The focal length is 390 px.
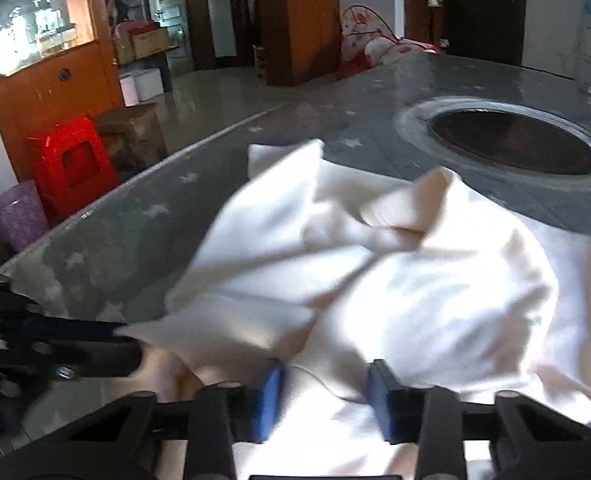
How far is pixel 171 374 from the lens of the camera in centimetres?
17.2

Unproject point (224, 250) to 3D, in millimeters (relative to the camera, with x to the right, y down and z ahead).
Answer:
(-38, 5, 211)

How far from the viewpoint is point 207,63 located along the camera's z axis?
4.564 metres

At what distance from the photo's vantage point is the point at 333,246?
264 millimetres

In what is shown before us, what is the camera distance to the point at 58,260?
0.306 metres

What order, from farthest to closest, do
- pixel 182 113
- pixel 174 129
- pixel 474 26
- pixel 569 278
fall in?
pixel 474 26
pixel 182 113
pixel 174 129
pixel 569 278

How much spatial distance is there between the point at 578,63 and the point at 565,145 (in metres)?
3.925

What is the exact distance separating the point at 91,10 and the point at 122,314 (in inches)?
84.03

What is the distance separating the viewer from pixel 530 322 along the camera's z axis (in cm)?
17.7

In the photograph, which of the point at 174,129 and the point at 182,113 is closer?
the point at 174,129

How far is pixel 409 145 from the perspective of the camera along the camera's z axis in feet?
1.375

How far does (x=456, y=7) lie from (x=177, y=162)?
441.2 cm

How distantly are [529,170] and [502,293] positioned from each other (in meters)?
0.230

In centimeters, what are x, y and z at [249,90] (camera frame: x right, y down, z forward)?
(-43.4, -136.9, 341.5)

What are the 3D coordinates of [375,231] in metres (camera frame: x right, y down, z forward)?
(0.056, -0.006, 0.274)

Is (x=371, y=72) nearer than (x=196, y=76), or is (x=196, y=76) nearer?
(x=371, y=72)

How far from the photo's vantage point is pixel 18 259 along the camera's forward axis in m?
0.320

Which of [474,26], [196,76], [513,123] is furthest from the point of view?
[196,76]

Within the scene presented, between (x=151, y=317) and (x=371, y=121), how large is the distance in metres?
0.376

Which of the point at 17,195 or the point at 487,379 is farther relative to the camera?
the point at 17,195

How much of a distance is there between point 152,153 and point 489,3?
12.328 ft

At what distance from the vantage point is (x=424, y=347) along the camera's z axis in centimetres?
15.2

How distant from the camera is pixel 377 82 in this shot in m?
0.671
